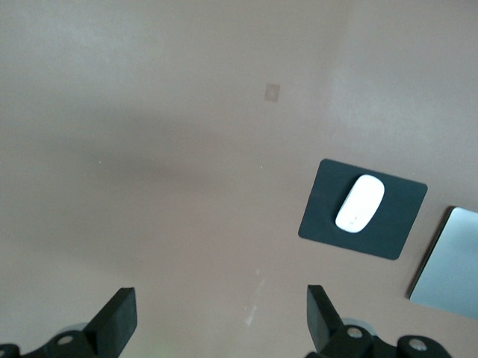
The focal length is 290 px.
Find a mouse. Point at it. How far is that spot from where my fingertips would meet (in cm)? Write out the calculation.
Where the fingertips would meet: at (223, 291), depth ≈ 16.4 cm
Mouse: at (360, 203), depth ≈ 52.7 cm
Ahead = object depth - fingertip depth = 52.7 - 16.4 = 36.3 cm
Right of the fingertips ≈ 22.8 cm
Down from the fingertips ≈ -2.2 cm
Straight-line distance = √(ahead² + right² + down²) = √(36.3² + 22.8² + (-2.2)²) = 42.9 cm
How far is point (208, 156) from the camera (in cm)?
53.8
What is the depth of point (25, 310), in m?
0.641
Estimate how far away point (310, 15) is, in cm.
47.2
